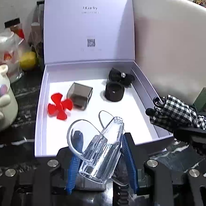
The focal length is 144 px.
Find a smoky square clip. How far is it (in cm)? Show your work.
Pixel: (79, 94)
Opposite edges: (67, 92), (89, 99)
Span in the image = √((89 − 67)² + (99 − 92)²) = 23 px
True span ≈ 4.6 cm
Depth = focal length × true span / span in the image = 144 × 4.6 / 23 = 28.8 cm
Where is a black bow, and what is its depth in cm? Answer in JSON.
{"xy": [121, 77], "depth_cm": 34.3}
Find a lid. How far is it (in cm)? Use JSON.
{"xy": [88, 18], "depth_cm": 30.4}
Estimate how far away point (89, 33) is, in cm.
31.5
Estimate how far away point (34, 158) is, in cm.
21.7
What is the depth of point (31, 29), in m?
0.445
